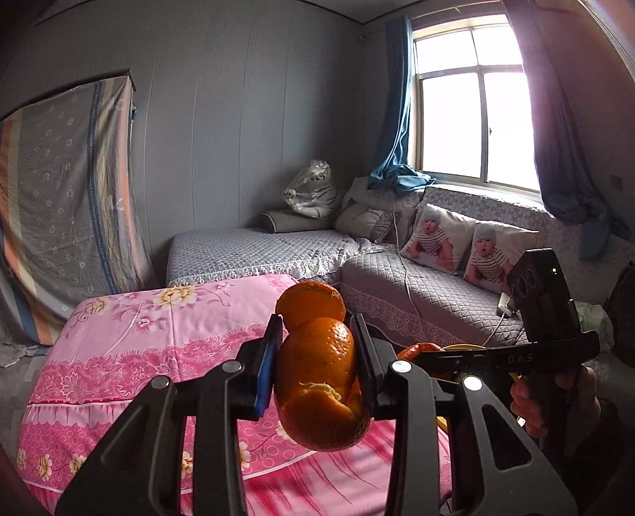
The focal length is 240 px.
Is the pink floral bed at (131,330) or pixel (398,200) the nearer one?
a) the pink floral bed at (131,330)
b) pixel (398,200)
Answer: a
Checking: how far is pixel (389,271) from my camera right now?
a) 1.8 feet
b) 3.9 feet
c) 0.9 feet
Answer: b
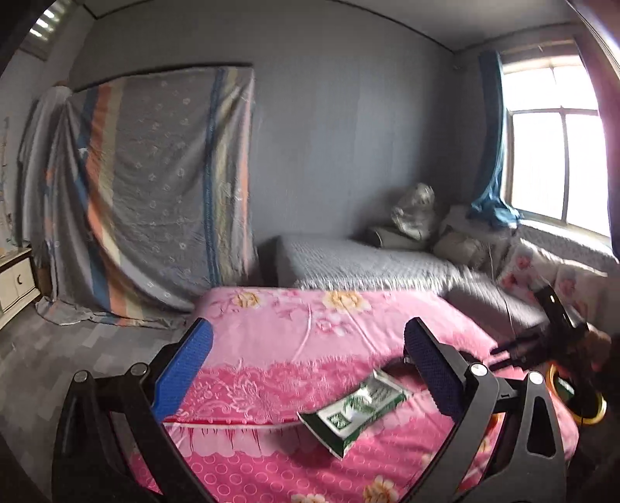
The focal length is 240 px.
Is the packet at (356,409) or the grey quilted daybed at (367,263) the nearer one?
a) the grey quilted daybed
b) the packet
Answer: b
Checking: how far is the striped sheet at (147,193) from my camera right now?
a) 5.8 feet
b) 3.8 feet
Answer: b
